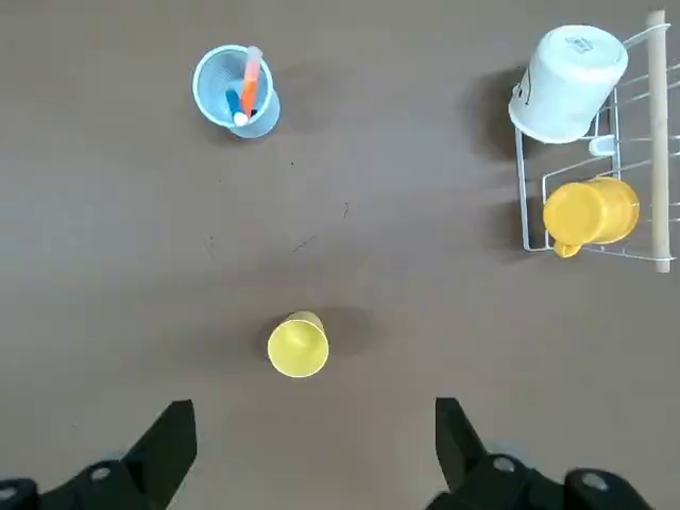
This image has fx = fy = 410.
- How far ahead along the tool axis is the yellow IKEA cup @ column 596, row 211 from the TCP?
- Something like 267 millimetres.
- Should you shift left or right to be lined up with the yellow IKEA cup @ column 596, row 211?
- That's right.
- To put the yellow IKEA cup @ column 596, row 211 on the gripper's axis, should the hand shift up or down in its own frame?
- Shift up.
